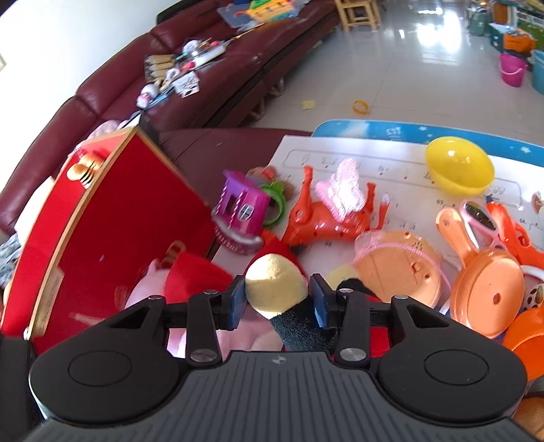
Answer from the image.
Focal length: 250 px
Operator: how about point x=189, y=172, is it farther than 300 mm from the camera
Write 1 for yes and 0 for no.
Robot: 1
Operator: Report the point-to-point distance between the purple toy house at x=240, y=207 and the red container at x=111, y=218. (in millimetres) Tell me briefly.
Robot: My estimate is 173 mm.
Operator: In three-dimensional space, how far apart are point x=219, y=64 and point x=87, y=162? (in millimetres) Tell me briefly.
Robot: The distance is about 1130 mm.
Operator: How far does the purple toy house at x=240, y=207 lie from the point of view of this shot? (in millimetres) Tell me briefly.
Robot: 336 mm.
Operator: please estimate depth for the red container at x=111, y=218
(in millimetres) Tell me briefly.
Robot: Roughly 267 mm from the viewpoint.
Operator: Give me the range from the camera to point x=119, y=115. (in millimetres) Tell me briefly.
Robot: Around 1203 mm.
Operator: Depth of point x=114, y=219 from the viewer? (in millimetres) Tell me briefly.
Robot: Roughly 270 mm from the viewpoint.
